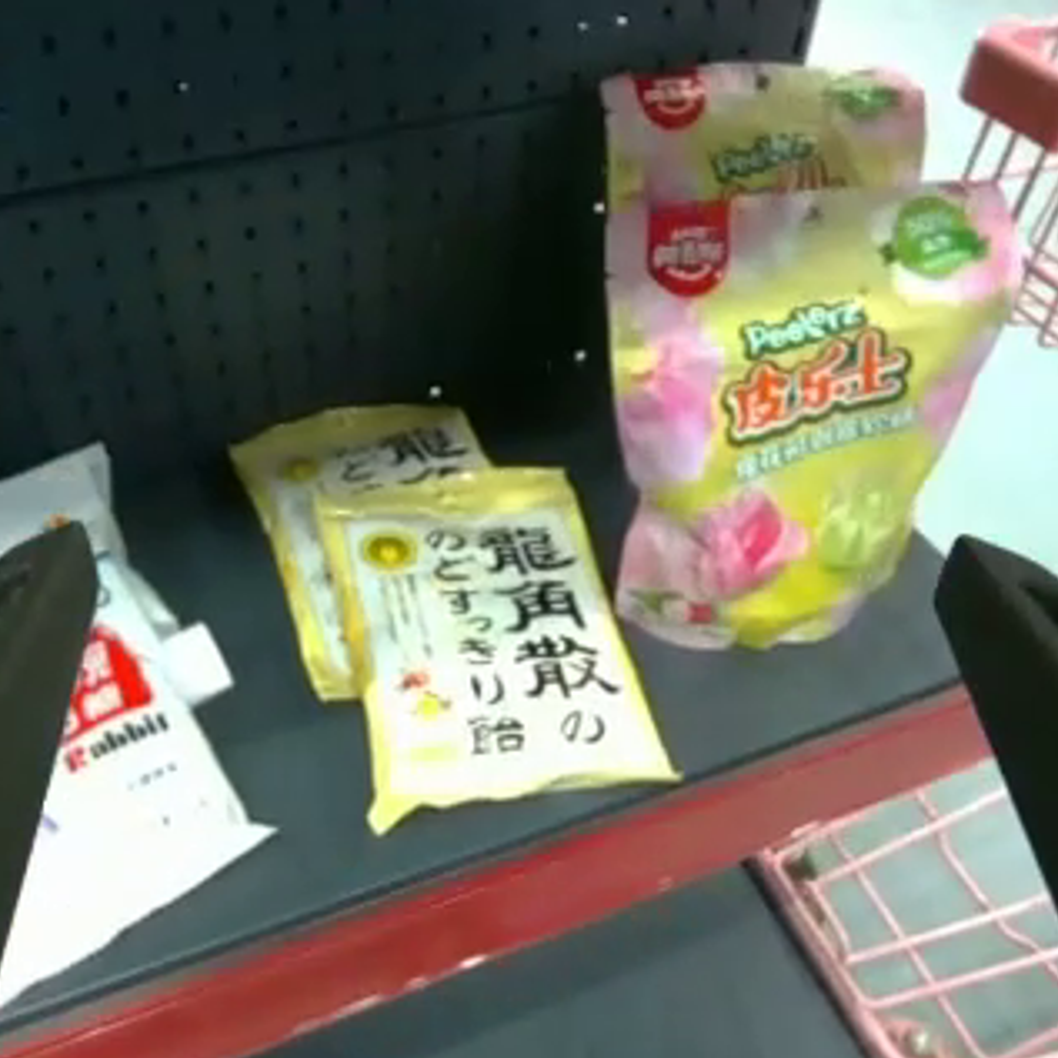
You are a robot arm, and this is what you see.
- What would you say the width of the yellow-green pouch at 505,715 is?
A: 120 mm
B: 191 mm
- A
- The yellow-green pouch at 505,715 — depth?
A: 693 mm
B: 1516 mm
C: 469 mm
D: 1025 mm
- C
